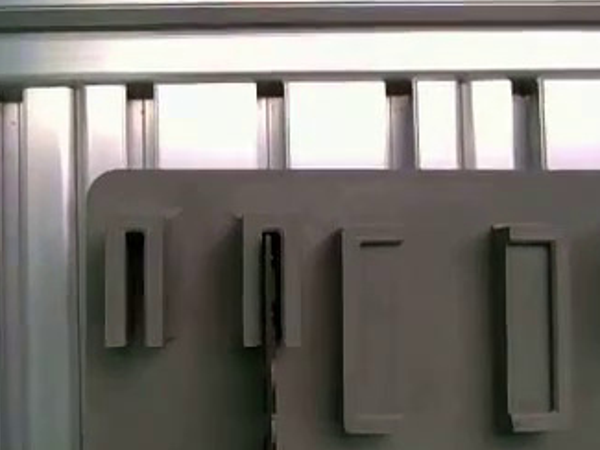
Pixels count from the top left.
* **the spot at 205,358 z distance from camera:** 0.211 m
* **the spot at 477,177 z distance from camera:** 0.225 m
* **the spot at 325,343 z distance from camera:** 0.215 m
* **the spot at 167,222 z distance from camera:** 0.210 m
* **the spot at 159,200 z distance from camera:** 0.212 m
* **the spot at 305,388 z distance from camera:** 0.214 m
